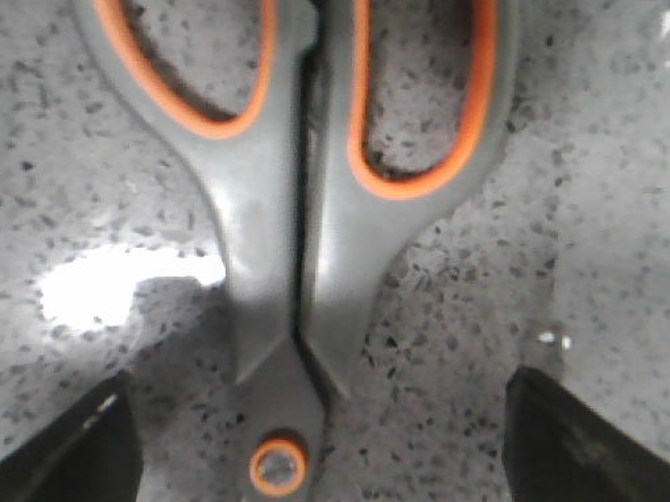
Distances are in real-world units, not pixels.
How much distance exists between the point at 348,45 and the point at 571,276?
0.064m

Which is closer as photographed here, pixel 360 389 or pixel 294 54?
pixel 294 54

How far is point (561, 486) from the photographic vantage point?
0.095 m

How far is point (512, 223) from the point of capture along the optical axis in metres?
0.130

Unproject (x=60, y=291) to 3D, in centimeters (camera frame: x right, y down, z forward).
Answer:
(-5.4, 0.8, 12.7)

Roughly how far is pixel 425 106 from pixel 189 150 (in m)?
0.046

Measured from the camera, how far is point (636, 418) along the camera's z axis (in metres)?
0.137

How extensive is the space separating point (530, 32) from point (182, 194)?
0.074 metres

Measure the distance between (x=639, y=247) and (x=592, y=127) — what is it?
1.03 inches

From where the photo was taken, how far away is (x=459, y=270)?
13.1 centimetres

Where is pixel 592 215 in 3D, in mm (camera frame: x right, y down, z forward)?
(52, -7, 131)

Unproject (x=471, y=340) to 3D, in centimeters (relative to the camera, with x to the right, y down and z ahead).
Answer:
(2.8, 1.8, 13.3)

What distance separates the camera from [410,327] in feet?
0.433

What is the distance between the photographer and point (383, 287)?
0.429 feet

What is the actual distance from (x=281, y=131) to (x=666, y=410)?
0.098 meters

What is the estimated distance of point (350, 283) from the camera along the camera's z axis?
119 millimetres

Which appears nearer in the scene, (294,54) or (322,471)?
(294,54)

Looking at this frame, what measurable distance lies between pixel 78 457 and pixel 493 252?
8.4 cm

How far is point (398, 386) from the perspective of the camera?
13.3 cm

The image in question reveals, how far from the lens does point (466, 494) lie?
13.7 cm
